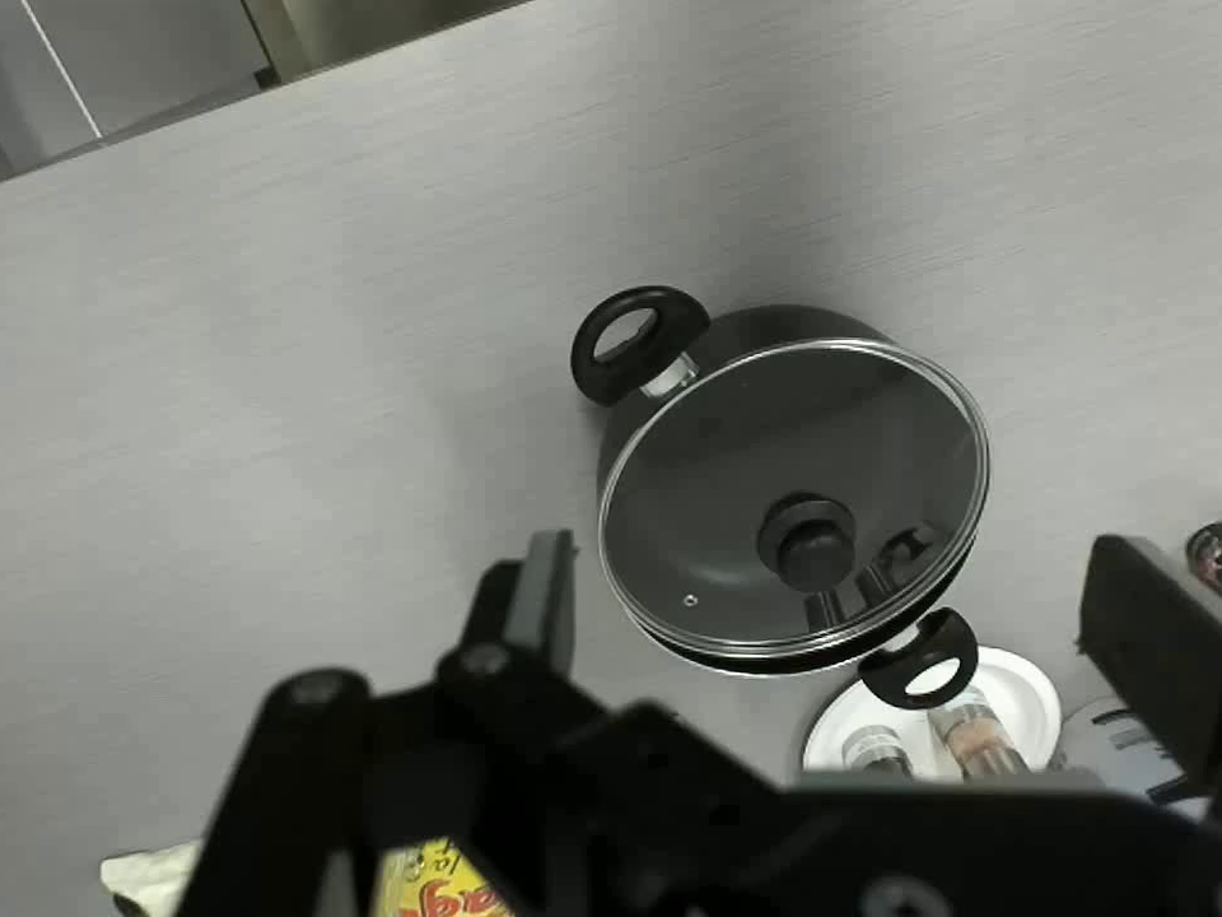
In reality, the lid is 23 cm wide.
The range from the camera to the lid is 57 cm.
